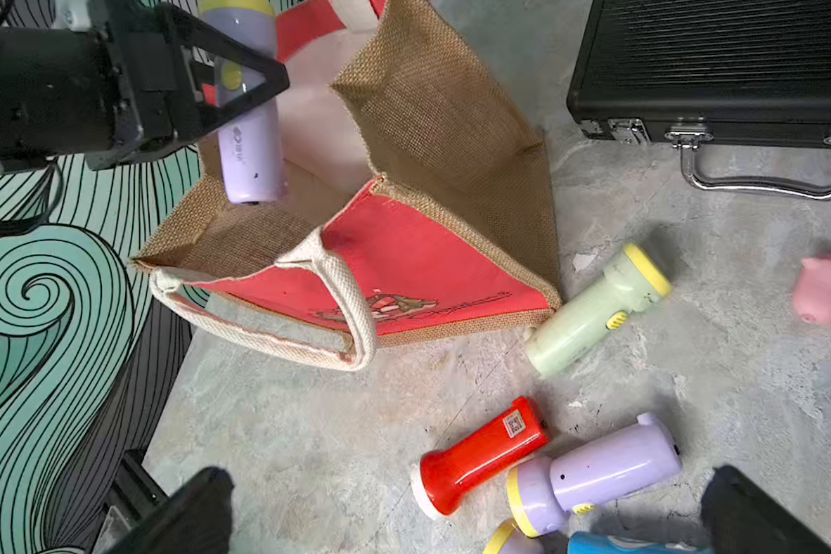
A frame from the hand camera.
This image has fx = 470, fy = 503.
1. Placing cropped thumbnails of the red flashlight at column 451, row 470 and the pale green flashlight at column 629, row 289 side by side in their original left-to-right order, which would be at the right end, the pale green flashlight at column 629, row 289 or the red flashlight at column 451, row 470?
the pale green flashlight
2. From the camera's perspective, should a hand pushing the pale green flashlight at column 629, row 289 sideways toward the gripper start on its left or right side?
right
